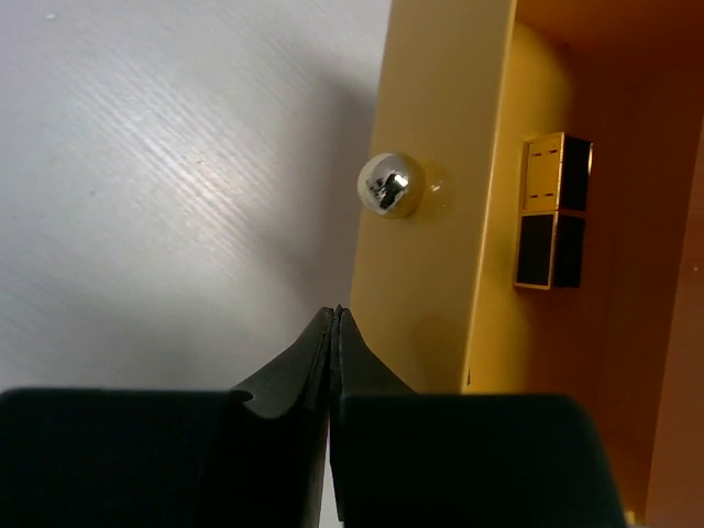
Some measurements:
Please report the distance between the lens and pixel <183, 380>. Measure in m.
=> 0.250 m.
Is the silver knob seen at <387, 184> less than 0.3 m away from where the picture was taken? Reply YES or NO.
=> YES.
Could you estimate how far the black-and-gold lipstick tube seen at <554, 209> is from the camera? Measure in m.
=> 0.201 m.
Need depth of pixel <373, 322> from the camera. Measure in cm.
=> 16.2 cm.
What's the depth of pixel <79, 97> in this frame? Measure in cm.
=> 22.3 cm.
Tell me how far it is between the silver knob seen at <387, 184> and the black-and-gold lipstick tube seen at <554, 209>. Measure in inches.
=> 4.0 in.
